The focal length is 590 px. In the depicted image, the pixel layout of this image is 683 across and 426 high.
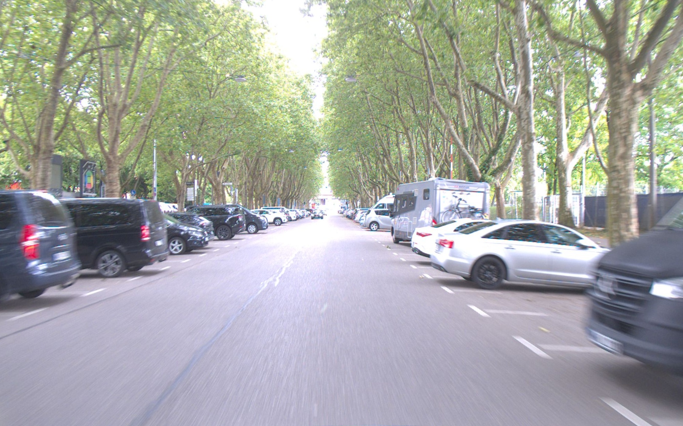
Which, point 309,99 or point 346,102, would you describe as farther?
point 309,99

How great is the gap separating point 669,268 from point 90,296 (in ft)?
32.6

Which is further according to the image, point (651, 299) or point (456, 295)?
point (456, 295)

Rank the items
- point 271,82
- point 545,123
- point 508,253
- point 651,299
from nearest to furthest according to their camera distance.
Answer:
point 651,299 → point 508,253 → point 271,82 → point 545,123

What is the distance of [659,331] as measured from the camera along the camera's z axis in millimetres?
4848

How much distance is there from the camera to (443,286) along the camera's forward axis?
40.4 feet

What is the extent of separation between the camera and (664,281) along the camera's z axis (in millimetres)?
4902

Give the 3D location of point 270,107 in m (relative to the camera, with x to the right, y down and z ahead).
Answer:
(-5.49, -7.75, 45.60)

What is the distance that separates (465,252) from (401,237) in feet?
49.6

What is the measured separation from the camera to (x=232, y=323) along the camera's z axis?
8.15m

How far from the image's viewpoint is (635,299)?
17.7 ft

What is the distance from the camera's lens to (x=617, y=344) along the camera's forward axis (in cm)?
534

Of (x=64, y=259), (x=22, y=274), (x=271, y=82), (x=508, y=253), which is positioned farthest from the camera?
(x=271, y=82)

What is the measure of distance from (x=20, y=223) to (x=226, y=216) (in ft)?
74.2

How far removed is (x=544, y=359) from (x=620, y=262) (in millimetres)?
1426

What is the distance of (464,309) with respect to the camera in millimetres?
9463

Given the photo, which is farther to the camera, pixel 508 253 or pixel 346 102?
pixel 346 102

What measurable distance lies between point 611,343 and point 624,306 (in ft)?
1.22

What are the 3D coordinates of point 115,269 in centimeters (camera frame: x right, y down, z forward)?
(-553, 132, 1463)

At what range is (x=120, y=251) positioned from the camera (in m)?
14.7

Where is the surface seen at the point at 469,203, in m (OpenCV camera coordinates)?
(5.03, -0.37, 23.20)

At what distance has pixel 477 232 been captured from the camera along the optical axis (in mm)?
12494

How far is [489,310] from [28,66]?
105 ft
